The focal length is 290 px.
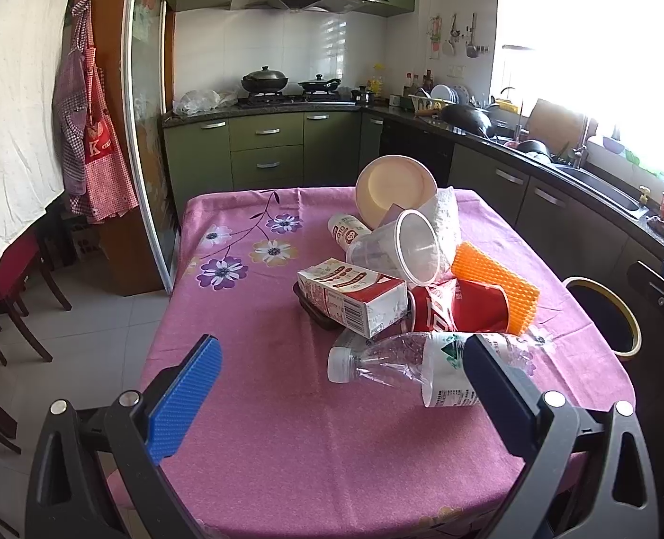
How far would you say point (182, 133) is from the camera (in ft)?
4.579

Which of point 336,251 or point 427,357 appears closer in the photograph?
point 427,357

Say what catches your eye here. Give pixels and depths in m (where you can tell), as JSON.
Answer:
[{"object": "crushed red can", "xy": [458, 309], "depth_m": 0.272}, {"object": "white napkin", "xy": [446, 216], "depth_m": 0.332}, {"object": "orange foam net", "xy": [512, 281]}, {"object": "paper bowl", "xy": [394, 188], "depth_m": 0.422}, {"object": "clear plastic cup", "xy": [406, 250]}, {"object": "milk carton", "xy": [351, 299], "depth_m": 0.243}]

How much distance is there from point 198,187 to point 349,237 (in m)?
1.573

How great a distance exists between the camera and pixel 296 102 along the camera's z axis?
1.609 m

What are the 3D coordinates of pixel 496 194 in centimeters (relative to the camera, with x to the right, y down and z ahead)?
(61.0, -27.3, 93.4)

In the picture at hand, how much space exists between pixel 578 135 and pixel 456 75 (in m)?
0.982

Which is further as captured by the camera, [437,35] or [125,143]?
[437,35]

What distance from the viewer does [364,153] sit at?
1.799m

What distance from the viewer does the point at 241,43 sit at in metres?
1.548

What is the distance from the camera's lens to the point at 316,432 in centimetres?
21.6

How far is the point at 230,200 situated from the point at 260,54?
72.63 inches

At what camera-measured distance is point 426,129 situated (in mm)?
1201

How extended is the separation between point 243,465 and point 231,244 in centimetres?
32.8

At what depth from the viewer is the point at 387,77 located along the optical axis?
1950 millimetres

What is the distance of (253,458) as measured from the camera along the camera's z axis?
19.2 centimetres

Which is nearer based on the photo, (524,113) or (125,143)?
(125,143)

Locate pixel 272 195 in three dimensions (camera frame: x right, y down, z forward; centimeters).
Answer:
(-11.4, -14.1, 53.6)
